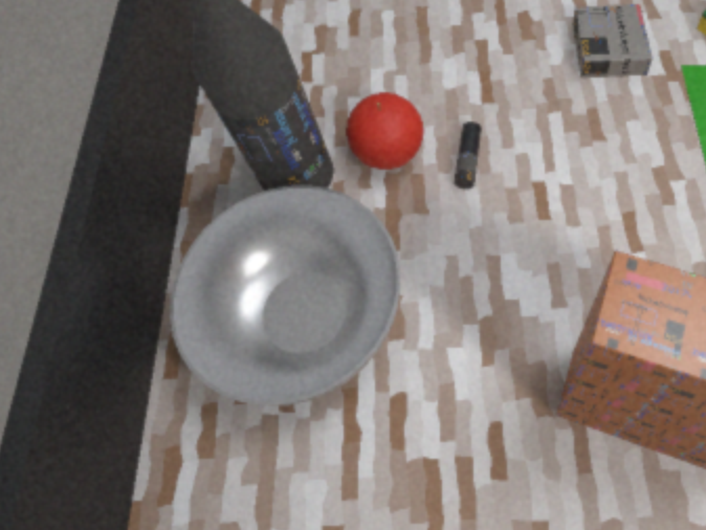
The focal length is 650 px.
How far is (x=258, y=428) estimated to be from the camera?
1.935 ft

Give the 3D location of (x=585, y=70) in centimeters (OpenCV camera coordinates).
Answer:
(25.2, -21.0, 65.6)

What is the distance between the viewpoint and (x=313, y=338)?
23.91 inches

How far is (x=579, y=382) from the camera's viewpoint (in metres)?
0.430

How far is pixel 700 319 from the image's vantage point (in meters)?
0.346

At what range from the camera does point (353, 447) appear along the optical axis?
0.568 meters

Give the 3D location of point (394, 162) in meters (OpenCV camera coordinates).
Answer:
(0.042, -0.101, 0.628)

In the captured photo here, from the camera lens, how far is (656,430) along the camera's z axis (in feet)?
1.509

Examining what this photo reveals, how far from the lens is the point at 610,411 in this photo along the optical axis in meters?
0.464

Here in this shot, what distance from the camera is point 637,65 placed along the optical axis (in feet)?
2.110

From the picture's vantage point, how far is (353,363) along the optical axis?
1.863 ft

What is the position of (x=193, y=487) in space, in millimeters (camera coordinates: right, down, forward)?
(-125, 178, 582)
